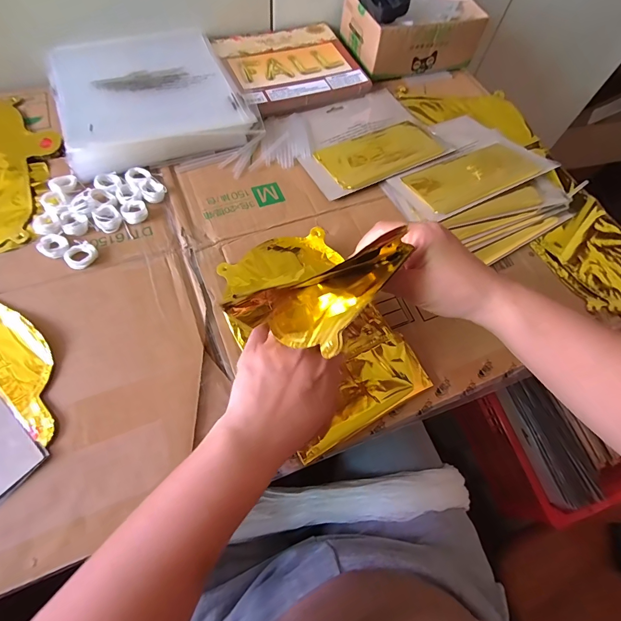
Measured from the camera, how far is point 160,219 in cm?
40.8

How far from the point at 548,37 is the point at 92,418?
1409 millimetres

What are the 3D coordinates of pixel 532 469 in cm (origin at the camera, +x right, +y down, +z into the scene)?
(36.3, 25.9, 58.1)

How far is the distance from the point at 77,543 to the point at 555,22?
1.48 m

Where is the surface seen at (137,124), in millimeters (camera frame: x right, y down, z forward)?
(-209, -225, 430)

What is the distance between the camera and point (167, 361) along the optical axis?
0.34 m

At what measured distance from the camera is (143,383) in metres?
0.33

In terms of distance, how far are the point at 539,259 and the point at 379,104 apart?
1.024 feet

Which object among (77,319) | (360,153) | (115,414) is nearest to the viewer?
(115,414)

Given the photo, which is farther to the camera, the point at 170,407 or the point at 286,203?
the point at 286,203

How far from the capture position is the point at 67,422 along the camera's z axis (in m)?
0.31

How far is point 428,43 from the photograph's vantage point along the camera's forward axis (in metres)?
0.53

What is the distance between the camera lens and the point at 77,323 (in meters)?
0.34

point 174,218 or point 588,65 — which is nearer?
point 174,218

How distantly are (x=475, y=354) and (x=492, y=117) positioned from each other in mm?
389

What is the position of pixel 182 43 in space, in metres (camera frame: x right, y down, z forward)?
(-0.188, -0.391, 0.523)

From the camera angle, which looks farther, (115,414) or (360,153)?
(360,153)

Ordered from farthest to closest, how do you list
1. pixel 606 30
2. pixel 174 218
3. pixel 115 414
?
1. pixel 606 30
2. pixel 174 218
3. pixel 115 414

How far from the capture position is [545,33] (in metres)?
1.00

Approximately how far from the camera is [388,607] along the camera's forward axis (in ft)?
1.10

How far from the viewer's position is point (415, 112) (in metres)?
0.52

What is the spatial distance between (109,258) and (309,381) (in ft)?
0.87

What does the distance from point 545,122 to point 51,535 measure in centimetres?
153.2
